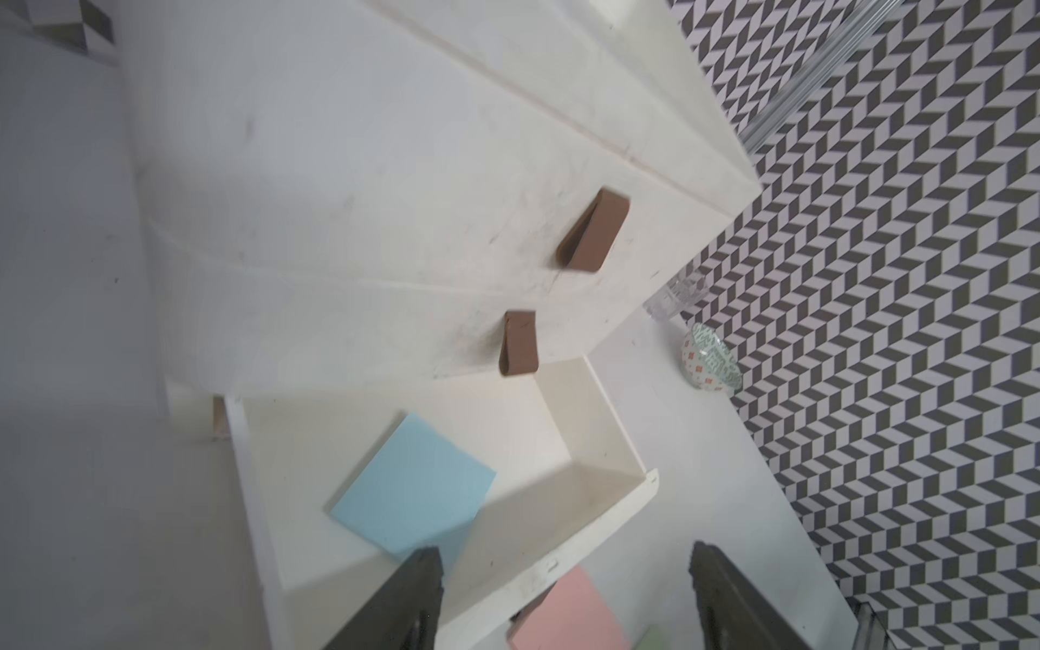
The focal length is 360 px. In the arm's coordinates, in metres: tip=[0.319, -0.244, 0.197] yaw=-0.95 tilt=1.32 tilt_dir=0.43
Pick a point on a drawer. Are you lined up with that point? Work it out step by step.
Drawer: at (520, 444)
Going straight down, the gripper lands at: (362, 647)
Error right in the image ≈ 0.087 m
Error up in the image ≈ 0.142 m
Image right, in the arm's axes = (cos(yaw), sin(yaw)) = (cos(-0.95), sin(-0.95)) = (0.582, -0.813)
Image up, in the arm's axes = (-sin(yaw), cos(yaw)) = (0.813, 0.582)
Move = error right × image right + error up × image up = 0.087 × (0.582, -0.813) + 0.142 × (0.813, 0.582) = (0.166, 0.012) m
Target = tip + move = (0.319, -0.244) + (0.166, 0.012) = (0.485, -0.232) m
Length of the move = √(0.166² + 0.012²) = 0.166 m
Lined up (within 0.02 m)? 0.166 ≥ 0.02, so no
